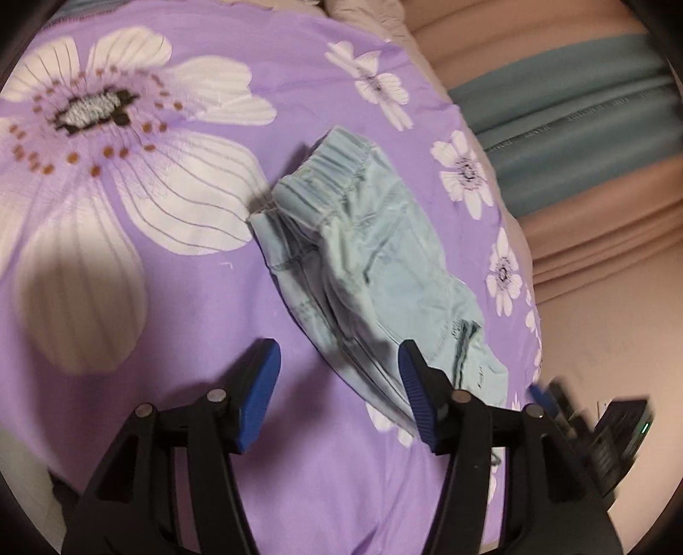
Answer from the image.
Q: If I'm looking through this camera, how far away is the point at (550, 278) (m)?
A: Roughly 1.365 m from the viewpoint.
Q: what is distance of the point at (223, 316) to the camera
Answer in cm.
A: Looks like 10.4 cm.
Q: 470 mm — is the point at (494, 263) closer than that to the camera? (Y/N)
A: N
